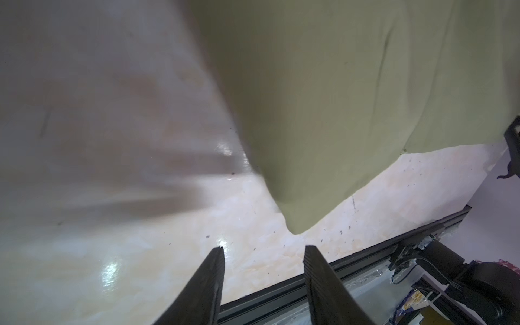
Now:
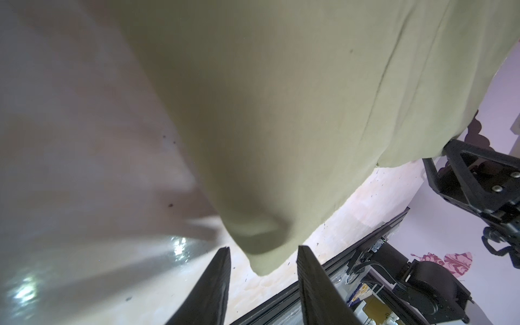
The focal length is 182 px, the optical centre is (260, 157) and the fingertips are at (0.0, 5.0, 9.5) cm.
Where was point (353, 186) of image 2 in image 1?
[376, 168]
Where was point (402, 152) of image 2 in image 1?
[433, 137]
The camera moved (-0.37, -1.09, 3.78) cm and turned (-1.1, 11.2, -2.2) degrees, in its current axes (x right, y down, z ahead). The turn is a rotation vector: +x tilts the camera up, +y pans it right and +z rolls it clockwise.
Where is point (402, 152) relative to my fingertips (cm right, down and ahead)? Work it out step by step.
Same point in image 1: (433, 137)
Lens distortion: small
Corrected for the turn = (433, 137) rotated by (1.1, -11.2, 2.2) degrees = (376, 142)
Disparity in x = 376 - 402 = -26 px
Pixels from centre = 376 - 260 = 116 px
Depth = (focal length · move right - pixels from centre · move ahead) / disparity = (182 · (-0.37) - 116 · 3.78) / (-26) = (-67.34 - 438.48) / (-26) = -505.82 / (-26) = 19.5 cm
Right of the camera = (x - centre x) · depth / focal length = (402 - 260) · 19.5 / 182 = 15.2 cm
Down from the camera = (y - centre y) · depth / focal length = (152 - 157) · 19.5 / 182 = -0.5 cm
From the fingertips = (right, down, depth) - fingertips = (15.2, -0.5, 19.5) - (0.0, 5.0, 9.5) = (15.2, -5.5, 10.0) cm
Would the fingertips close on that exact spot? no
